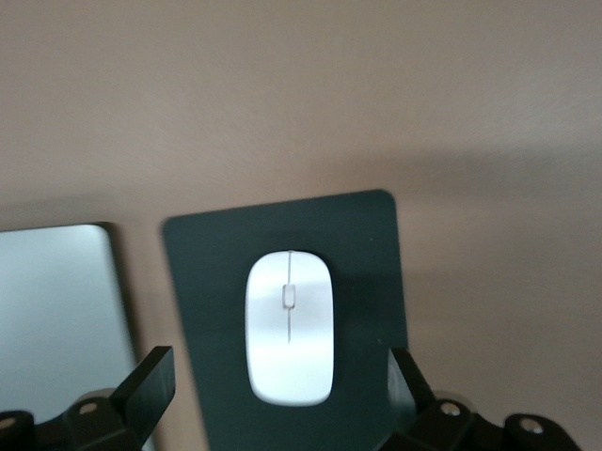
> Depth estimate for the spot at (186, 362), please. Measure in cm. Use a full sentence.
The spot at (186, 362) sits 26.8 cm from the camera.
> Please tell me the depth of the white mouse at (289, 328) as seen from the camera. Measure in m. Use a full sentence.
The distance from the camera to the white mouse at (289, 328) is 0.239 m.
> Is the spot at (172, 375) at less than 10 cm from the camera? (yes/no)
no
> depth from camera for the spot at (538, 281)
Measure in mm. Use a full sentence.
From the lens, the spot at (538, 281) is about 242 mm away.
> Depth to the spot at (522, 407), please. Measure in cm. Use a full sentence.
Relative to the camera, the spot at (522, 407) sits at a depth of 26.0 cm.
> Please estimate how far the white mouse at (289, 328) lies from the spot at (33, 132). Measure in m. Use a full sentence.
A straight line from the white mouse at (289, 328) to the spot at (33, 132) would be 0.216 m long.
